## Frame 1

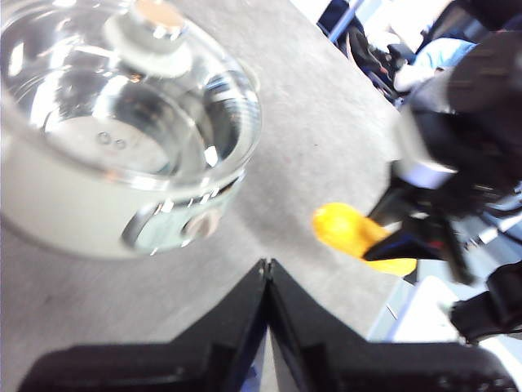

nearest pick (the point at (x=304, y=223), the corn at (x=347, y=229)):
corn at (x=347, y=229)
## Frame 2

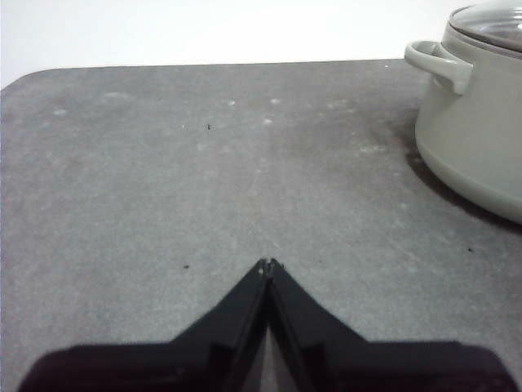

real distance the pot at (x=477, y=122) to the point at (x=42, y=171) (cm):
41
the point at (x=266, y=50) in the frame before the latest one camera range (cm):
76
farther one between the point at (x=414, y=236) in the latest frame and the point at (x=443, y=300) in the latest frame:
point at (x=414, y=236) in the latest frame
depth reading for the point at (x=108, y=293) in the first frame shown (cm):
34
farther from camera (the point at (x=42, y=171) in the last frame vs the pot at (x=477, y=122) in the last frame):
point at (x=42, y=171) in the last frame
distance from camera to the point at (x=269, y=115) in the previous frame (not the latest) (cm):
64
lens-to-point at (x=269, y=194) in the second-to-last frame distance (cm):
53
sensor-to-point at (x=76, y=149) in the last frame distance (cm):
43
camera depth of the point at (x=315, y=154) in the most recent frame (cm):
42
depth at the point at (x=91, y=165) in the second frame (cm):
40
